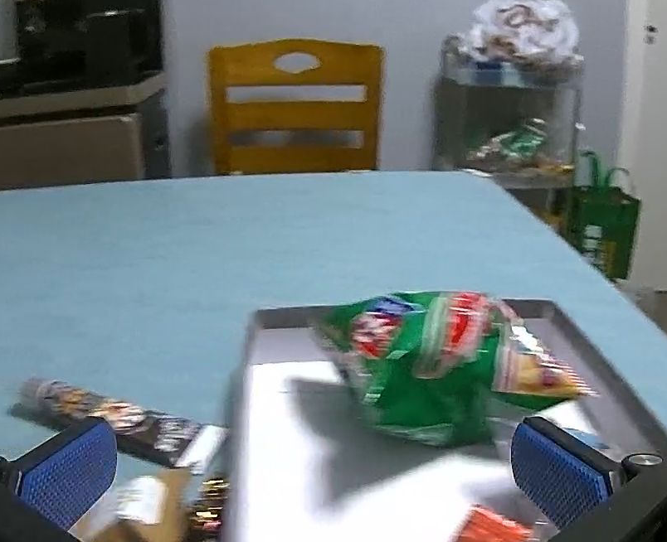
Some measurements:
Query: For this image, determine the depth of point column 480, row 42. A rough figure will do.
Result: Roughly 138 cm
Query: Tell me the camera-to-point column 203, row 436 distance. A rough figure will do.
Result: Roughly 31 cm
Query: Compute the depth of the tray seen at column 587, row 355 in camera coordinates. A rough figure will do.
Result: Roughly 33 cm
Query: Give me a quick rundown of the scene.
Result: A blue-topped table holds a grey-rimmed tray with a crumpled green snack bag in it, plus a dark printed tube-shaped packet and other small packages near the gripper. Two gripper fingers with blue pads show at the bottom corners. Behind the table there's a wooden chair, a small shelf with bags on it and a green bag beside the shelf.
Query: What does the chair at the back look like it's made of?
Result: It looks like wood with a yellowish-brown finish.
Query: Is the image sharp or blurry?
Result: Somewhat blurry, low detail
